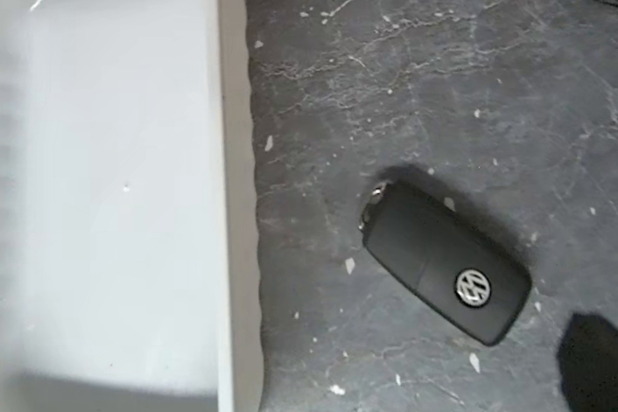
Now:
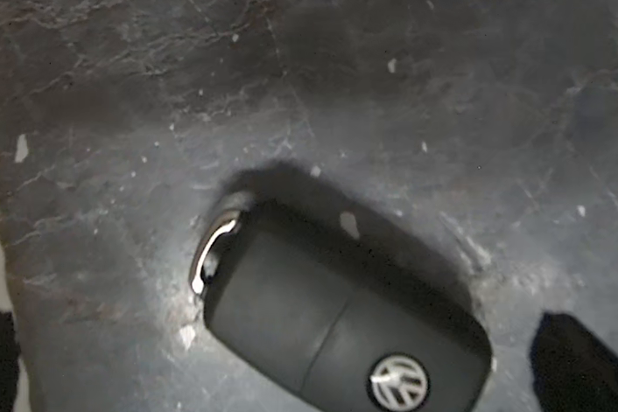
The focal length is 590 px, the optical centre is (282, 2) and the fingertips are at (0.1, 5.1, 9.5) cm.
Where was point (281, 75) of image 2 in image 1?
[414, 114]
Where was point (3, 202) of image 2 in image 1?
[257, 171]
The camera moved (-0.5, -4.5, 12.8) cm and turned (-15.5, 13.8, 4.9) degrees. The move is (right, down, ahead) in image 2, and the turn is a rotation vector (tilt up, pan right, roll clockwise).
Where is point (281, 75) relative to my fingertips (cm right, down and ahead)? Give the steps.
Same point in image 1: (414, 114)
Lens distortion: small
Corrected for the turn = (414, 114) rotated by (15.5, -13.8, -4.9) degrees = (270, -54)
Shift in y = -54 - 75 = -129 px
Pixels from centre = -54 - 2 = -56 px
Depth = (focal length * move down - pixels from centre * move ahead) / shift = (590 * (-4.5) - (-56) * 12.8) / (-129) = (-2655 - (-716.8)) / (-129) = -1938.2 / (-129) = 15.0 cm
Right of the camera: about 0.0 cm
Down from the camera: about 1.7 cm
From the fingertips = (right, down, depth) - fingertips = (0.0, 1.7, 15.0) - (0.1, 5.1, 9.5) = (-0.1, -3.4, 5.5) cm
Would the fingertips close on that exact spot? no
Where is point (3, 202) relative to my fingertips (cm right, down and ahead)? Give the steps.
Same point in image 1: (257, 171)
Lens distortion: small
Corrected for the turn = (257, 171) rotated by (15.5, -13.8, -4.9) degrees = (122, 17)
Shift in y = 17 - 202 = -185 px
Pixels from centre = 17 - 2 = 15 px
Depth = (focal length * move down - pixels from centre * move ahead) / shift = (590 * (-4.5) - 15 * 12.8) / (-185) = (-2655 - 192) / (-185) = -2847 / (-185) = 15.4 cm
Right of the camera: about -7.3 cm
Down from the camera: about 4.9 cm
From the fingertips = (right, down, depth) - fingertips = (-7.3, 4.9, 15.4) - (0.1, 5.1, 9.5) = (-7.4, -0.2, 5.9) cm
Would the fingertips close on that exact spot? no
